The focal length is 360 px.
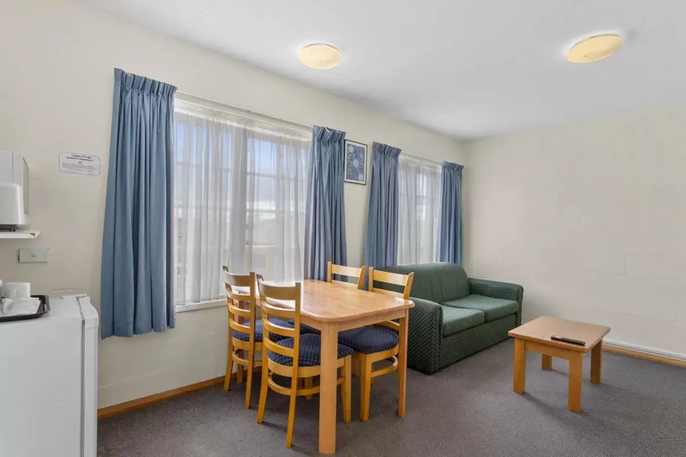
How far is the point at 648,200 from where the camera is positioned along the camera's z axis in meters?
3.74

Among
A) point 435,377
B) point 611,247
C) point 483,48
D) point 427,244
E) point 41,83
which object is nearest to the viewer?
point 41,83

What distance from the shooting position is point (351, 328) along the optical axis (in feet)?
6.93

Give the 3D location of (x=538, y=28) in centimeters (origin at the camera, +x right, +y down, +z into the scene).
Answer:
(128, -131, 234)

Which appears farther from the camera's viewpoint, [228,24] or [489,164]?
[489,164]

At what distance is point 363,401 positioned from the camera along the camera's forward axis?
2.35m

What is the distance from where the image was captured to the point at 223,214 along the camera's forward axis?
9.47ft

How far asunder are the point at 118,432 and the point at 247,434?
77 centimetres

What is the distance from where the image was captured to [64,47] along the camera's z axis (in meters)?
2.19

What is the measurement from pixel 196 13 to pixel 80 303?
1.88 metres

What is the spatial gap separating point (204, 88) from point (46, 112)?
1012 millimetres

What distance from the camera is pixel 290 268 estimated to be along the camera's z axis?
333 cm

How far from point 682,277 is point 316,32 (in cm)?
415

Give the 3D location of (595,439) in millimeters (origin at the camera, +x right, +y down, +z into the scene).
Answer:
(1554, 1301, 2201)

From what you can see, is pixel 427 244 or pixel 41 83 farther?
pixel 427 244

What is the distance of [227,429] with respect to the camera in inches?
87.4

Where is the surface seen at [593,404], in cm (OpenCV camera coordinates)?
(186, 131, 266)

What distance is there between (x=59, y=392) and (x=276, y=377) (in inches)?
65.9

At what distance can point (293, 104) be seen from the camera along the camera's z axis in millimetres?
3293

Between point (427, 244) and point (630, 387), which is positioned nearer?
point (630, 387)

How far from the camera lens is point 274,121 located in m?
3.16

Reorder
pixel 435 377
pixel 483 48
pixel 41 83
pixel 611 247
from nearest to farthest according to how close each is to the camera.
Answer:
1. pixel 41 83
2. pixel 483 48
3. pixel 435 377
4. pixel 611 247

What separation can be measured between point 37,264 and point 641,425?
3961 millimetres
